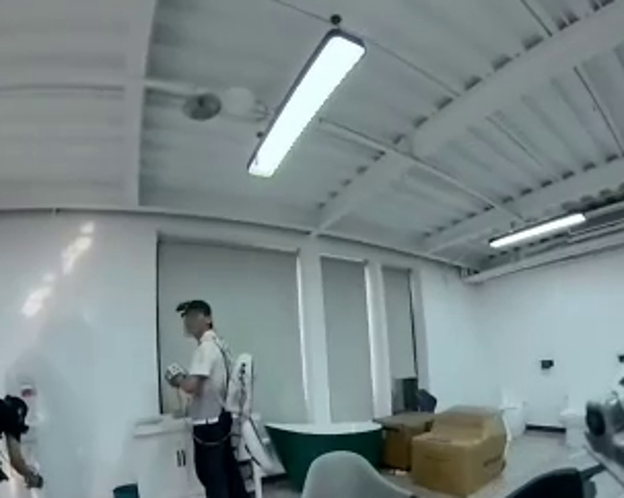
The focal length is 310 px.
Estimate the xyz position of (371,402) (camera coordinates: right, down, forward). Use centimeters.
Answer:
(73.8, 178.8, 334.2)

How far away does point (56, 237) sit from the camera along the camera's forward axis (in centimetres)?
233.8

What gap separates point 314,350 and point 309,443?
44.90 inches

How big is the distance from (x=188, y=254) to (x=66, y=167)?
1.32 m

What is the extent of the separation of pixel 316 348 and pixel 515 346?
303.2cm

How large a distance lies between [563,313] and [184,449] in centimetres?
469.6

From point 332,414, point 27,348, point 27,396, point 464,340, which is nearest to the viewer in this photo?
point 27,396

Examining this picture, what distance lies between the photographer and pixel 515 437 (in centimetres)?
311.9

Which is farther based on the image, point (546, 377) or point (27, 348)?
point (546, 377)

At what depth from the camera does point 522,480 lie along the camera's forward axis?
1877mm

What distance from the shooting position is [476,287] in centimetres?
477.5

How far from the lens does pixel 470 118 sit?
1.97 meters

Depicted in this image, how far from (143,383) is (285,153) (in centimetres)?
213.0

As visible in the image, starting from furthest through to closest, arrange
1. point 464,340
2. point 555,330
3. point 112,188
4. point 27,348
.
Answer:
point 464,340
point 555,330
point 112,188
point 27,348

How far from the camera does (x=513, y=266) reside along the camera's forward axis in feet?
13.26

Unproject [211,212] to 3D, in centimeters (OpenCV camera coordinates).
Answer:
(-92.3, -35.9, 290.5)

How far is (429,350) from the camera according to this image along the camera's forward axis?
3846mm

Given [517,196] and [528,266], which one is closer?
[517,196]

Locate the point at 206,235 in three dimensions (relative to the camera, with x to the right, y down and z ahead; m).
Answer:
(-1.020, -0.160, 3.046)

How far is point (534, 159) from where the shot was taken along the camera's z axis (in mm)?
2522

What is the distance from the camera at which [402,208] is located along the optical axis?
134.81 inches

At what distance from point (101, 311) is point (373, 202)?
276.5 cm

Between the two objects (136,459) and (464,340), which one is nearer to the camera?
(136,459)
